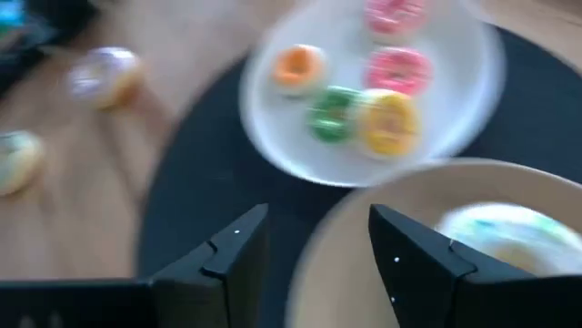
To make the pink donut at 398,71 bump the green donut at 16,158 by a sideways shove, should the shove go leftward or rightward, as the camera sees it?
leftward
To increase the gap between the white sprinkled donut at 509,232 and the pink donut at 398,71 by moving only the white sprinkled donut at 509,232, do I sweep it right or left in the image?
right
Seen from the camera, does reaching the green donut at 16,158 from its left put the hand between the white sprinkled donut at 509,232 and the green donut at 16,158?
no
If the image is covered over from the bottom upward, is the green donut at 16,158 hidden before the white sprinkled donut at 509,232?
no
